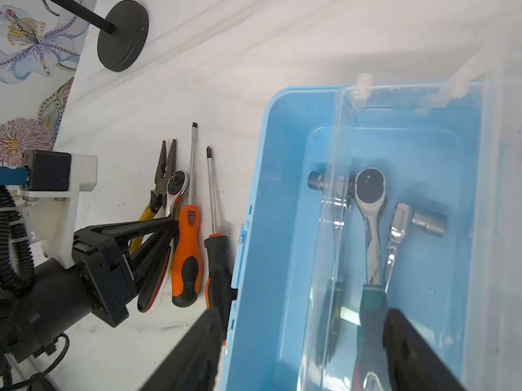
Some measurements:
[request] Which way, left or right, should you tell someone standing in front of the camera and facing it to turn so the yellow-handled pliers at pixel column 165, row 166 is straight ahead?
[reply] Right.
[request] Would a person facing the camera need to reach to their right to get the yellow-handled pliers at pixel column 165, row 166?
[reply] Yes.
